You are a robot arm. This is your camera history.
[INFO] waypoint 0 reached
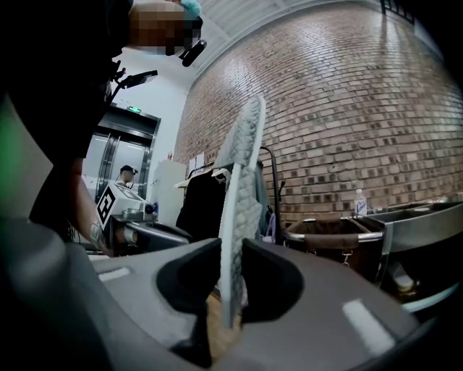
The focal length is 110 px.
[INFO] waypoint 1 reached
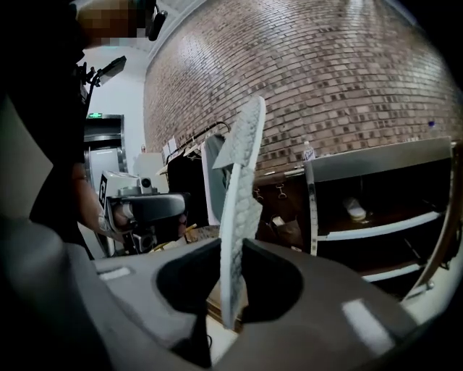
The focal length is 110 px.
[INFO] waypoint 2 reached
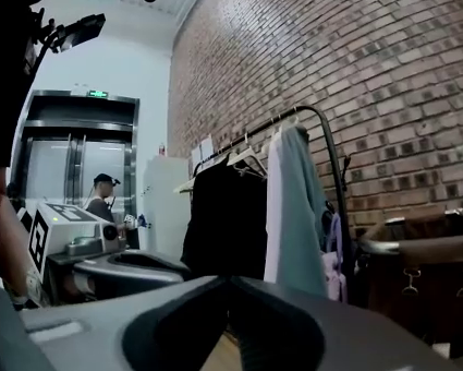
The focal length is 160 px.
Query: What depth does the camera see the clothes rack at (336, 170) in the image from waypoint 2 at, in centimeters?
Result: 48.2 cm.
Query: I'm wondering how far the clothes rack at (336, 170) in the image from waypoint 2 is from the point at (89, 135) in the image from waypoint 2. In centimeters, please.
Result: 324.8 cm.
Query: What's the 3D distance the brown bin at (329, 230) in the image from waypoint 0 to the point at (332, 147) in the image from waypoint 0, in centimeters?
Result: 53.1 cm.
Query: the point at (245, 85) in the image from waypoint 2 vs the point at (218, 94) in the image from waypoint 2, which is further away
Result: The point at (218, 94) in the image from waypoint 2.
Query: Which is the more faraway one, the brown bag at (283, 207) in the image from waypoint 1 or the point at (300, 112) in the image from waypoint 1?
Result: The point at (300, 112) in the image from waypoint 1.
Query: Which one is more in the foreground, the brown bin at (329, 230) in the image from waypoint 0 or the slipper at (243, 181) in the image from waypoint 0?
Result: The slipper.
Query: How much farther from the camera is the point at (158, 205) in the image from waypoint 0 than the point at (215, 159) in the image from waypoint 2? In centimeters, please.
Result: 33.4 cm.
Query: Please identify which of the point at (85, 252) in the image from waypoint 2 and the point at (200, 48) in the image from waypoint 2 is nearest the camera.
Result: The point at (85, 252) in the image from waypoint 2.
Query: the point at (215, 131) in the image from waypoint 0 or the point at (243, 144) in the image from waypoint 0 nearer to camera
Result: The point at (243, 144) in the image from waypoint 0.
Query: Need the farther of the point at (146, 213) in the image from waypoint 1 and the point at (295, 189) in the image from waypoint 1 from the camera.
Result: The point at (295, 189) in the image from waypoint 1.
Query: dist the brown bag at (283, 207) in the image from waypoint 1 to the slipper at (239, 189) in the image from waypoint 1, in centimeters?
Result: 40.6 cm.
